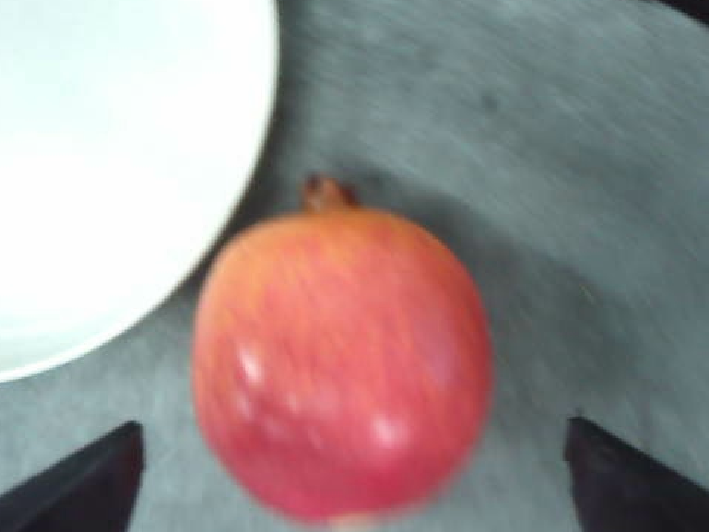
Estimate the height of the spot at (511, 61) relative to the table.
0.0cm
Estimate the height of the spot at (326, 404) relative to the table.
7.1cm
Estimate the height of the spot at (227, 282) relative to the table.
6.4cm
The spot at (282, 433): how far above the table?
6.8cm
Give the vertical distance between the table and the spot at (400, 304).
6.7cm
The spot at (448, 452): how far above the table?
5.4cm
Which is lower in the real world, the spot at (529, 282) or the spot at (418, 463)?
the spot at (529, 282)
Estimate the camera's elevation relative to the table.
21.1cm
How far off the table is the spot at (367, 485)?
5.9cm
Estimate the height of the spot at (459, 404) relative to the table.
5.7cm
